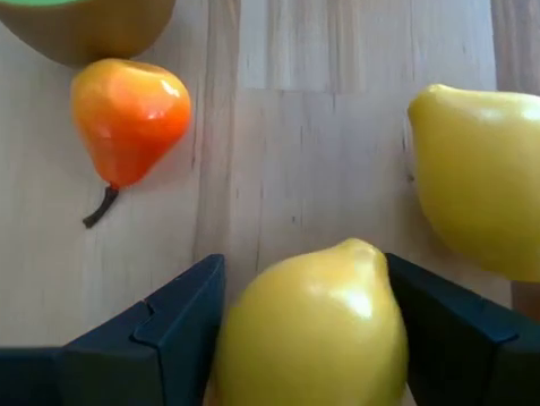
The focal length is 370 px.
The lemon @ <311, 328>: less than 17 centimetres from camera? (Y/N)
Y

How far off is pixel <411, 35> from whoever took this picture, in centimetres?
12.4 centimetres

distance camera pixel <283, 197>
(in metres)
0.114 metres

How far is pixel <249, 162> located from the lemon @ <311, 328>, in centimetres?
5.9 centimetres

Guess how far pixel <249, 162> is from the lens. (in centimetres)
11.6 centimetres

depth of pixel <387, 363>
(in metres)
0.073 metres

